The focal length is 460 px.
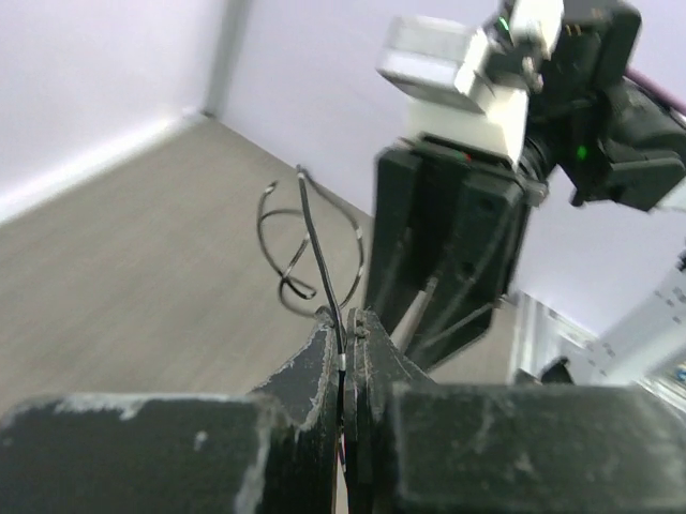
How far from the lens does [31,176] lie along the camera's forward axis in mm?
630

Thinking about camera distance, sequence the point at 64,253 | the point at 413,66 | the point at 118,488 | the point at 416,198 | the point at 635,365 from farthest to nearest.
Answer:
the point at 64,253 → the point at 635,365 → the point at 416,198 → the point at 413,66 → the point at 118,488

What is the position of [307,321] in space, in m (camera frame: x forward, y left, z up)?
(0.669, 0.051, -0.093)

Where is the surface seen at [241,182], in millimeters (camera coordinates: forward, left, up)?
(824, 178, 131)

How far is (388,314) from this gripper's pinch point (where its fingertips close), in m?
0.107

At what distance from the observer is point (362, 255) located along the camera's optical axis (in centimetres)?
81.3

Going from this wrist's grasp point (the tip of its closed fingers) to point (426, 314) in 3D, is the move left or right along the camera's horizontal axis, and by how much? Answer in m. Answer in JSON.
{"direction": "right", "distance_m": 0.040}

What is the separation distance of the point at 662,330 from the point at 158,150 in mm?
771

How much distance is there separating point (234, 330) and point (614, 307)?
0.711 meters

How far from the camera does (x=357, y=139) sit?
872mm

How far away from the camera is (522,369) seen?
0.768m

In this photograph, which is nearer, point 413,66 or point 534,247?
point 413,66

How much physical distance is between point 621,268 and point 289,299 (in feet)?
1.974

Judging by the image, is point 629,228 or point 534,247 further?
point 534,247

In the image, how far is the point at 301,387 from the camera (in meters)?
0.083

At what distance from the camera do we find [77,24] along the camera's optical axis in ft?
1.841

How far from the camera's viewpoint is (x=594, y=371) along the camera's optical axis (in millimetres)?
554

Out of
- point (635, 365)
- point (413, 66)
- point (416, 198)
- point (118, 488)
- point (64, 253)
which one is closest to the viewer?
point (118, 488)

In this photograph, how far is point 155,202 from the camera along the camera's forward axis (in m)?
0.711

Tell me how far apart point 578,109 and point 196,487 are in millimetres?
289

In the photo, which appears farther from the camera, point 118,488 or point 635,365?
point 635,365

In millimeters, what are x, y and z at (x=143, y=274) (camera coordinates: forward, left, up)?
(616, 262, -23)

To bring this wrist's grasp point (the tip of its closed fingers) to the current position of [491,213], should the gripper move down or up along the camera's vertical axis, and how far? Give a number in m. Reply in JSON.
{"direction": "up", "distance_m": 0.038}

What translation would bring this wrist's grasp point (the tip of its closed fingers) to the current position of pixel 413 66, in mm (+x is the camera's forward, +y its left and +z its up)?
(39, -27, 97)

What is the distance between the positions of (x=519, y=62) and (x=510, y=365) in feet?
2.190

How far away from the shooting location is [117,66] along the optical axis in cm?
66.0

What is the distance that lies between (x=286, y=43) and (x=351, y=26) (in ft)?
0.417
